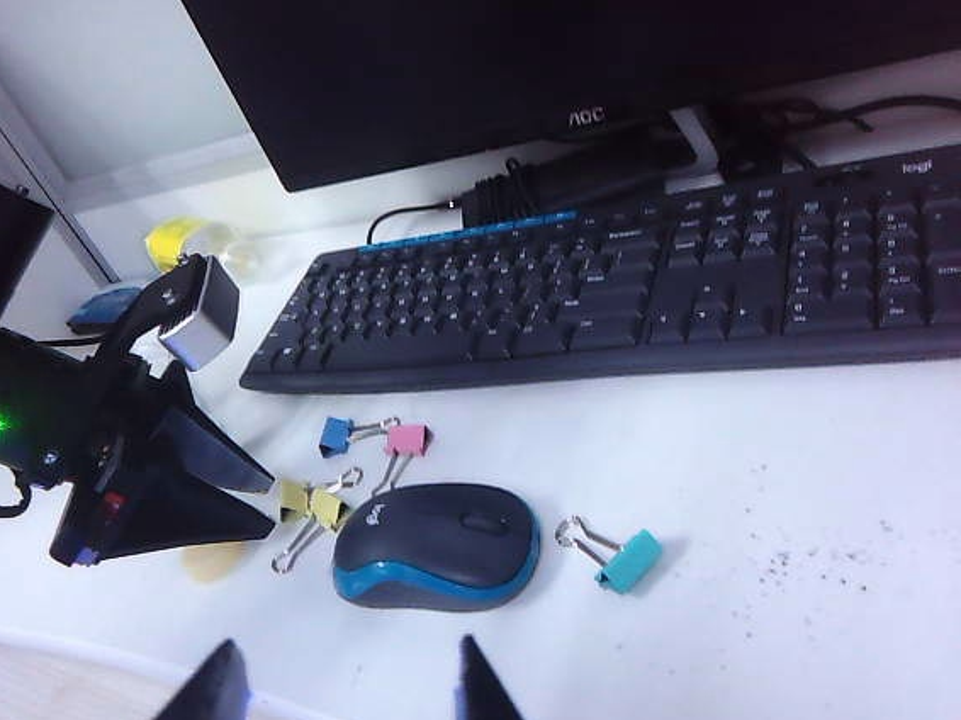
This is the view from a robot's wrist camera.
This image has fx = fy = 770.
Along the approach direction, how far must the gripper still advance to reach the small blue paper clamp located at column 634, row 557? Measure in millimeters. The small blue paper clamp located at column 634, row 557: 157 millimeters.
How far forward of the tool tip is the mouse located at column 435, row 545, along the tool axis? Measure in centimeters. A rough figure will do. Roughly 17 centimeters.
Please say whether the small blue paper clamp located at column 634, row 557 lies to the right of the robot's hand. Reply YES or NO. YES
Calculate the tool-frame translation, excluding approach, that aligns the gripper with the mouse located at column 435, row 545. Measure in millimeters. The alignment correction needed for the mouse located at column 435, row 545 in the gripper's own frame is 9 millimeters to the right and 161 millimeters down.
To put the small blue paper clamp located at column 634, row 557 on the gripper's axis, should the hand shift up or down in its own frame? For pointing at the small blue paper clamp located at column 634, row 557, the required vertical shift in the gripper frame is down.
